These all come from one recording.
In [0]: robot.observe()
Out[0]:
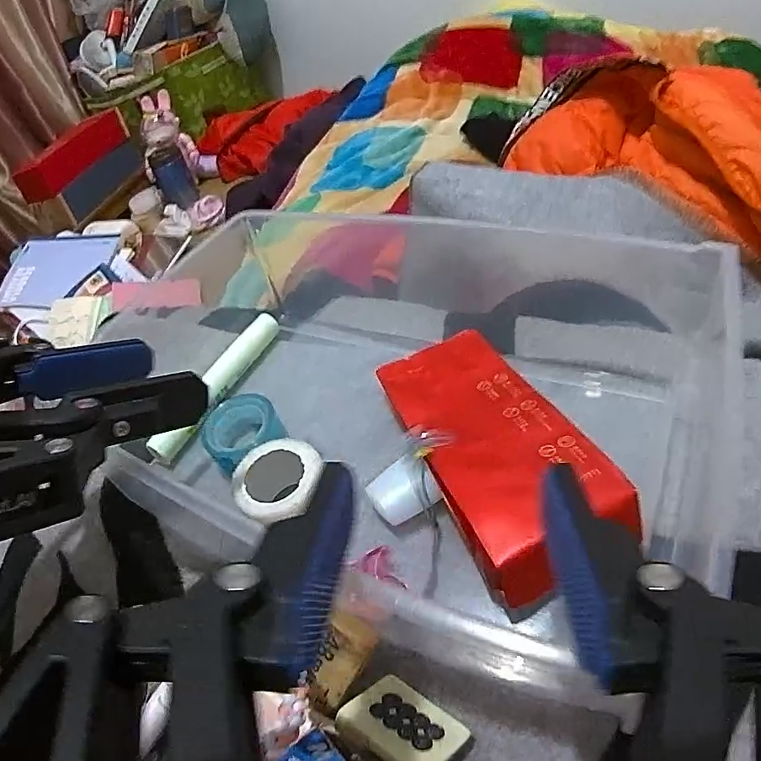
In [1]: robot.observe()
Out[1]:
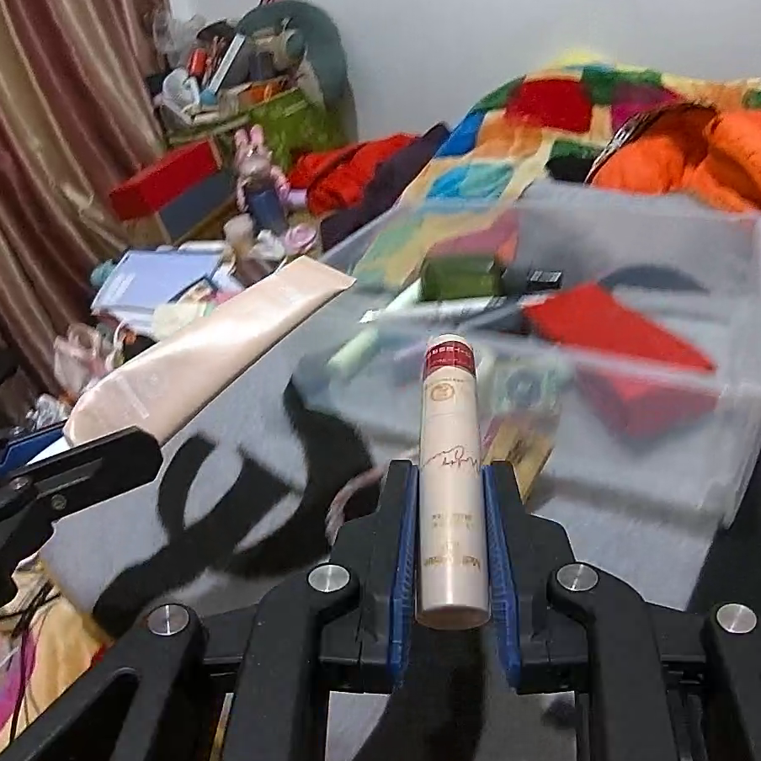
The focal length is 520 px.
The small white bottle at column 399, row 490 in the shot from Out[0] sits 19.4 centimetres from the camera.
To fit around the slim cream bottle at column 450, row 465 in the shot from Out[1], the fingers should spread 1.4 centimetres.
